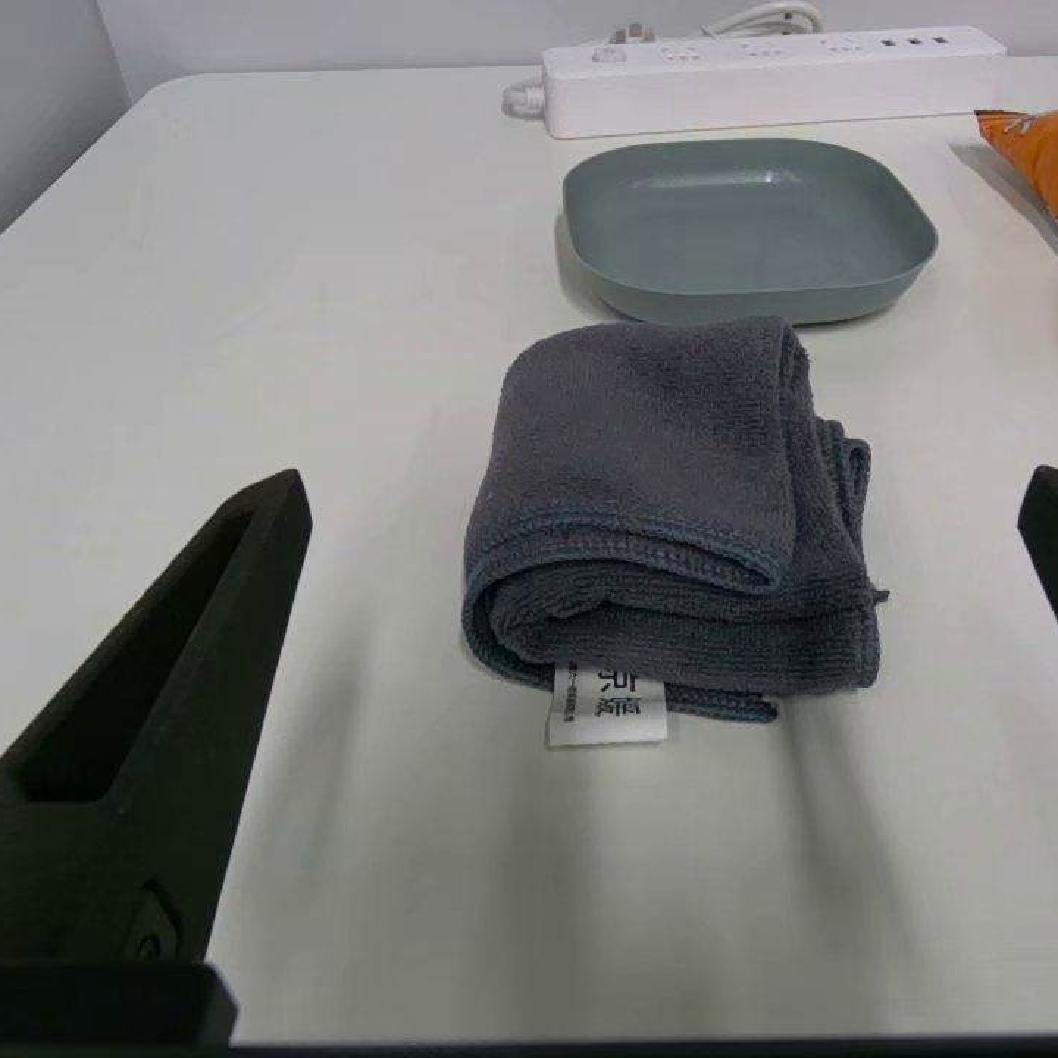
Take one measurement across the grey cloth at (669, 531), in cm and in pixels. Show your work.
True span: about 9.8 cm
Endpoints: (655, 325), (682, 712)
Span in pixels = sqrt((682 - 655)^2 + (712 - 325)^2) = 388 px
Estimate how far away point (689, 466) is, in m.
0.21
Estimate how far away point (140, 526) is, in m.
0.27
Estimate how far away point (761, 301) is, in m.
0.32
